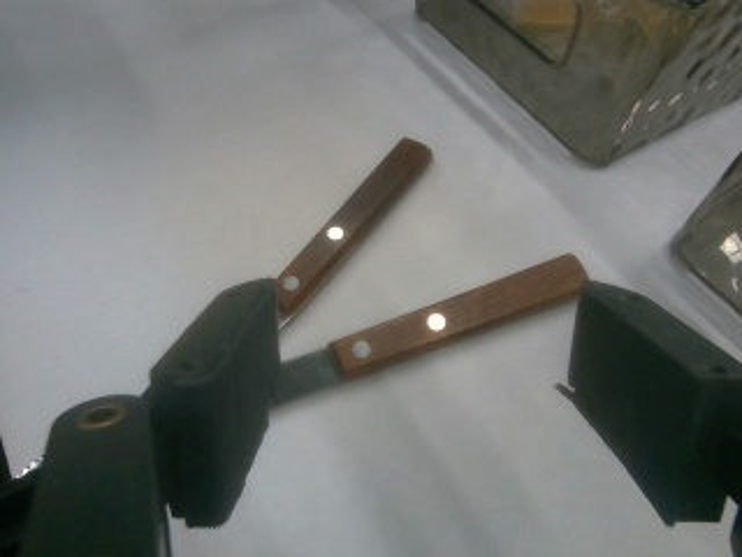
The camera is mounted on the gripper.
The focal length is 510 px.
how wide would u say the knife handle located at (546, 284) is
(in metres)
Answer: About 0.013 m across.
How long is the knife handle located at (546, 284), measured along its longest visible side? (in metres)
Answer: Around 0.096 m, longest side.
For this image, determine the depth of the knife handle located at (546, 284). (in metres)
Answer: Looks like 0.184 m.
